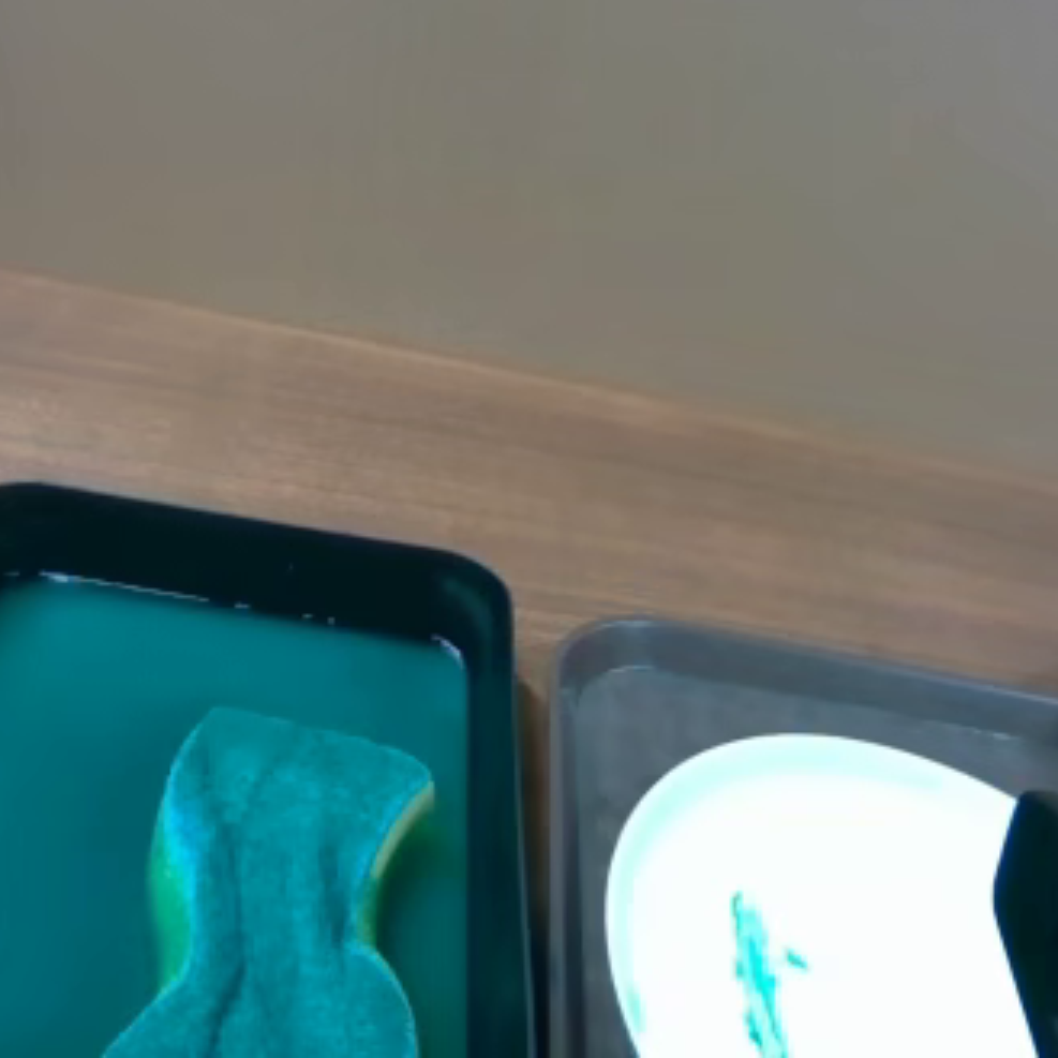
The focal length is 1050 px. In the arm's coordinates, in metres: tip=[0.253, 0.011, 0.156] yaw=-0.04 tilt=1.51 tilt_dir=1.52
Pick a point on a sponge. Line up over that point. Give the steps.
Sponge: pixel (281, 898)
Where the gripper would land: below the picture
Offset right in the picture ≈ -0.019 m
Offset up in the picture ≈ 0.097 m
Picture right, in the arm's axes = (cos(yaw), sin(yaw)) = (cos(-0.04), sin(-0.04)) = (0.999, -0.040)
Picture up, in the arm's axes = (-sin(yaw), cos(yaw)) = (0.040, 0.999)
Move = offset right × picture right + offset up × picture up = -0.019 × (0.999, -0.040) + 0.097 × (0.040, 0.999) = (-0.015, 0.098) m
Goal = tip + move = (0.253, 0.011) + (-0.015, 0.098) = (0.238, 0.109) m
Distance to move = √((-0.015)² + 0.098²) = 0.099 m
Lined up before the move (within 0.02 m)? 0.099 ≥ 0.02, so no
